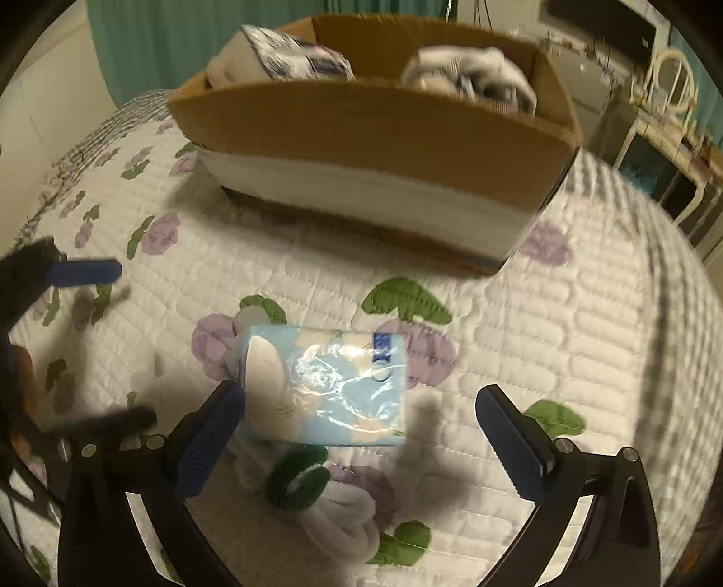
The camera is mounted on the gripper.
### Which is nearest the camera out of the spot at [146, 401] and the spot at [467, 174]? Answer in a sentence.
The closer one is the spot at [467, 174].

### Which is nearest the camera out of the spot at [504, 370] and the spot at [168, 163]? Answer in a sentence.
The closer one is the spot at [504, 370].

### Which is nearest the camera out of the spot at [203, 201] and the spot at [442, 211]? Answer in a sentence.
The closer one is the spot at [442, 211].

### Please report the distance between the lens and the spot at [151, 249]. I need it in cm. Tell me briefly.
Estimated at 18.1cm.

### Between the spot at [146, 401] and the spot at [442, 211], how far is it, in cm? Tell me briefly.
Around 21.0cm, point to point.

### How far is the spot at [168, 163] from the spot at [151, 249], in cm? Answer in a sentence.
That's roughly 13.0cm.

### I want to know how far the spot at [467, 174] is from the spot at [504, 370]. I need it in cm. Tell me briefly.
Around 10.4cm, point to point.

